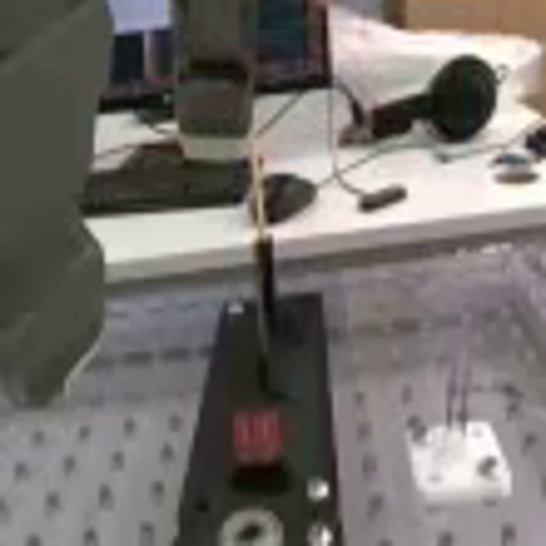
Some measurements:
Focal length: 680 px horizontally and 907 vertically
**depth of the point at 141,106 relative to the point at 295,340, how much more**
~738mm.

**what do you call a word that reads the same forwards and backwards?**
It's called a palindrome.

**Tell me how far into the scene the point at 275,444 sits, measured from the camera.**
~301mm.

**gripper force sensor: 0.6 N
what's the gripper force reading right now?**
0.6 N

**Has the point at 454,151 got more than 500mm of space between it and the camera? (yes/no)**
Yes.

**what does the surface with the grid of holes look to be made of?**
Metal

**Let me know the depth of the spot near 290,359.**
~386mm.

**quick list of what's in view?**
Monitor, keyboard, mouse, headphones, cables, black fixture with a red block, white block, perforated table

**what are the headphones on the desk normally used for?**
They're for listening to audio privately.

